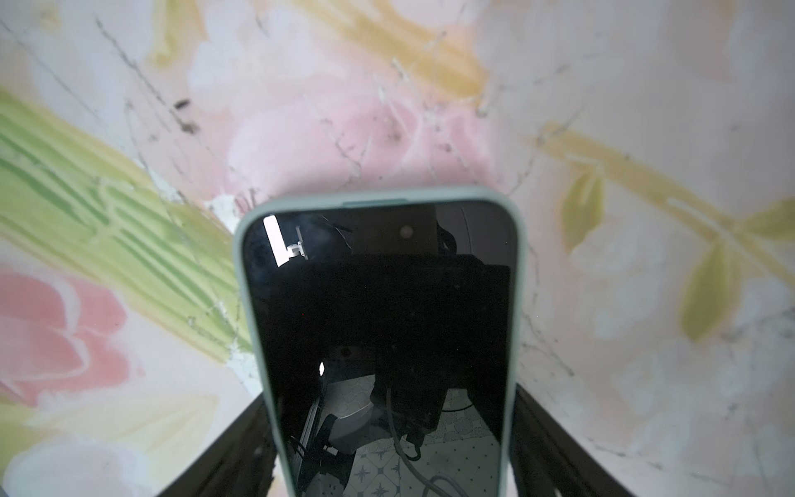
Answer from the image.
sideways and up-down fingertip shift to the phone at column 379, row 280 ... Left: 0.4cm, up: 4.3cm.
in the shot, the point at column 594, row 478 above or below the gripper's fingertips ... Below.
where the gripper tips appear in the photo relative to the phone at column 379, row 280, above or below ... Below.
